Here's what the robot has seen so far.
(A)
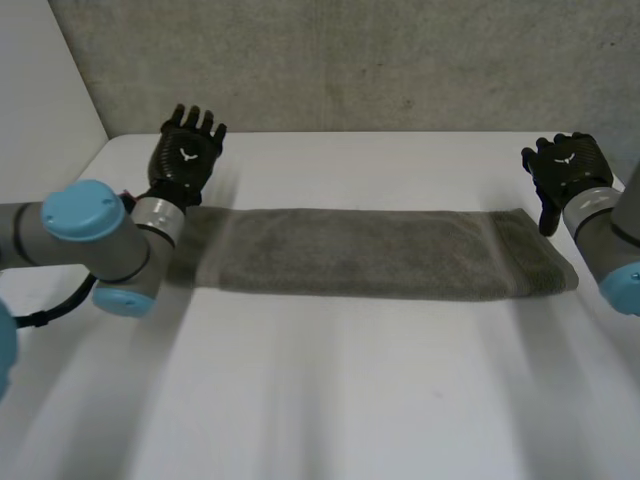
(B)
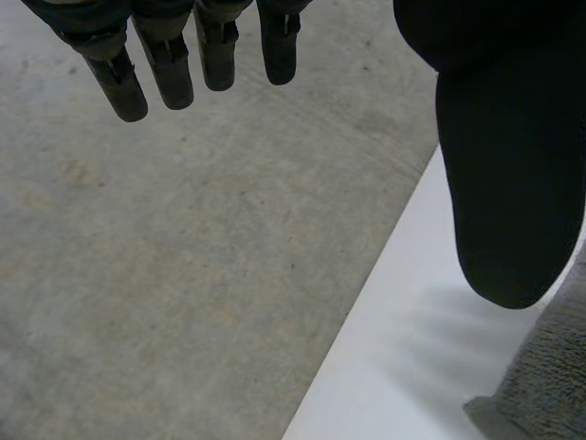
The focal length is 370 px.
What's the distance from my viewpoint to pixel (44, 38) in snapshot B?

I'd say 19.4 inches.

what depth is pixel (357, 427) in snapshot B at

Around 13.8 inches.

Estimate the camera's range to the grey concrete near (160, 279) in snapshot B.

Maybe 19.0 inches.

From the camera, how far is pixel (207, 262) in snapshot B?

19.4 inches from the camera.

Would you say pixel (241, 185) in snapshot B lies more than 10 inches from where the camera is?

yes

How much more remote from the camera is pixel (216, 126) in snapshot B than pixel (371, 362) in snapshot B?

Roughly 4.8 inches farther from the camera.

